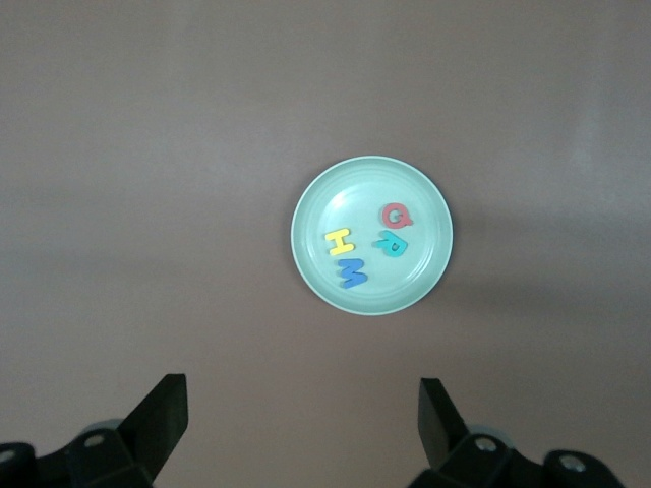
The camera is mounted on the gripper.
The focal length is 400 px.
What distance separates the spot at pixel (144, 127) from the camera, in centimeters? 52.1 centimeters
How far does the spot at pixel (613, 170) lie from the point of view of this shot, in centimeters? 47.6 centimeters
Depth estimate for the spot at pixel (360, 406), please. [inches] 21.6 inches
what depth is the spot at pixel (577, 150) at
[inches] 18.8 inches
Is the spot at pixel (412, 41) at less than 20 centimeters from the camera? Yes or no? No
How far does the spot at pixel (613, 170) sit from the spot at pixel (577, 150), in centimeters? 5.0 centimeters
